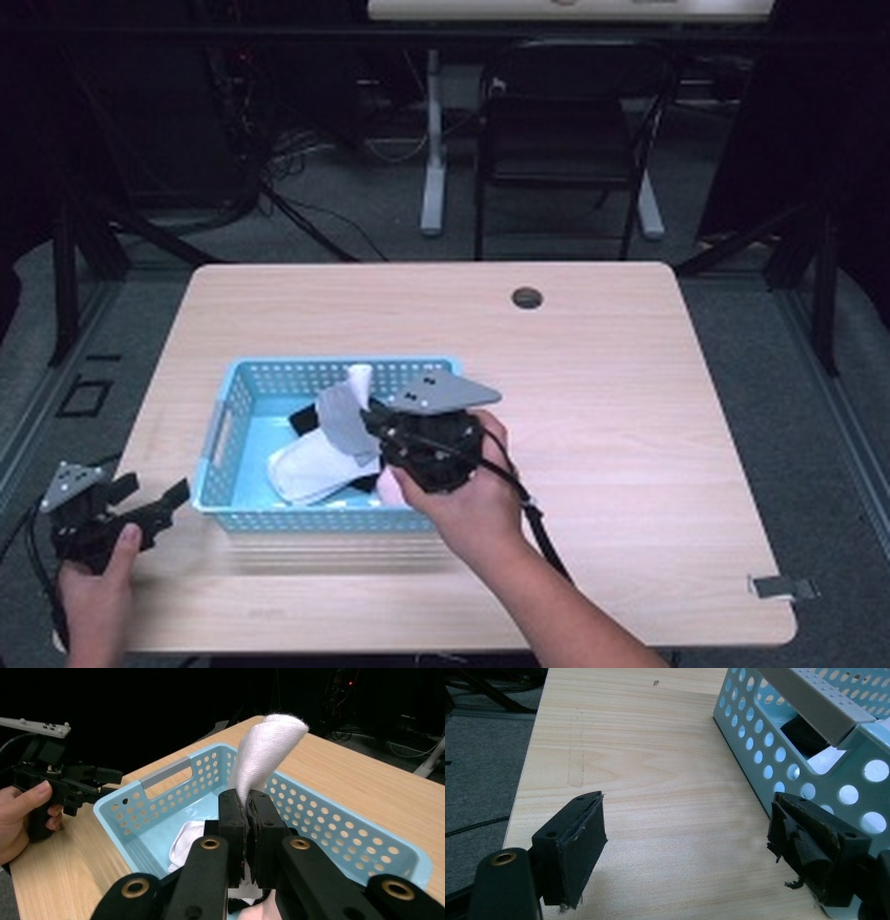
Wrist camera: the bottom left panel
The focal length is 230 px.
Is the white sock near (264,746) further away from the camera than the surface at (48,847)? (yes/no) No
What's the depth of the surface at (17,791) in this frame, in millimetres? 273 millimetres
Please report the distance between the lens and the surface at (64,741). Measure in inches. 11.3 inches
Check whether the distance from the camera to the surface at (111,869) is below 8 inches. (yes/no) No
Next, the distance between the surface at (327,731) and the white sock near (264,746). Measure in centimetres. 182.2 centimetres
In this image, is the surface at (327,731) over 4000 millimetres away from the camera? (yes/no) No
